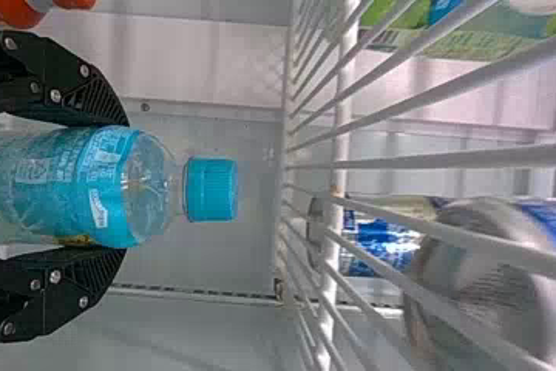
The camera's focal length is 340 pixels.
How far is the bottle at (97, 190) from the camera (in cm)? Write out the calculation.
True span ≈ 5.5 cm
Edges: (97, 129), (97, 243)
Span in the image = 243 - 129 = 114 px
Depth = focal length · true span / span in the image = 340 · 5.5 / 114 = 16.4 cm
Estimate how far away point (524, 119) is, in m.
0.339
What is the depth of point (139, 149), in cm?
16.4
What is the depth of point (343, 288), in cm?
14.0
